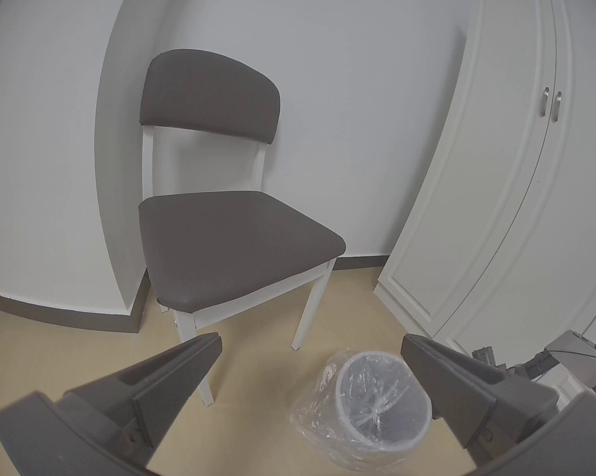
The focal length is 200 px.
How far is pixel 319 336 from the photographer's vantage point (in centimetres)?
71.5

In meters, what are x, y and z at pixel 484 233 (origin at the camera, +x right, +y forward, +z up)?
(0.633, 0.510, 0.018)

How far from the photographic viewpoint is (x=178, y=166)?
0.593 metres

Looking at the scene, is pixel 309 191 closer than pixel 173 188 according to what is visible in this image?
No

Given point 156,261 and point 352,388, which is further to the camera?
point 352,388

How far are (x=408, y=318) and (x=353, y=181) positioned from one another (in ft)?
2.270

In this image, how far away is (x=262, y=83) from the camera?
0.480 metres

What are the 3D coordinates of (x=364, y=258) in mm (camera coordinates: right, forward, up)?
(414, 1197, -130)

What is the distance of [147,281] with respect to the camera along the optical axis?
67.9 centimetres

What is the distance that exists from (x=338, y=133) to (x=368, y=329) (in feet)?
2.733

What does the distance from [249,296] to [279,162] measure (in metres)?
0.562

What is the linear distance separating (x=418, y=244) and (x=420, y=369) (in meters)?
0.850

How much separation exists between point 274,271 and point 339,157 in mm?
655

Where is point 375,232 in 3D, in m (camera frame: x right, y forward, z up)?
(0.455, 1.117, 0.030)

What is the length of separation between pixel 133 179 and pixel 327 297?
90.8 cm

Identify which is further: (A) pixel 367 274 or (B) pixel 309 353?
(A) pixel 367 274

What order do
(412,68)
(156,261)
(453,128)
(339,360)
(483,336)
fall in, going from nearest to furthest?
(156,261) → (339,360) → (483,336) → (453,128) → (412,68)

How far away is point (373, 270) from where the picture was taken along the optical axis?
124.4 cm

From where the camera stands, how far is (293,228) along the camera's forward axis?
1.451 ft

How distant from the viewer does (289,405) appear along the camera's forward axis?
18.00 inches

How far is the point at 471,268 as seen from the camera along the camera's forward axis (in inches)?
21.68

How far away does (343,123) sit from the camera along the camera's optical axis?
2.335 feet

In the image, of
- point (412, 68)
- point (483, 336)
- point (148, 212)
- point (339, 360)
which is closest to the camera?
point (148, 212)
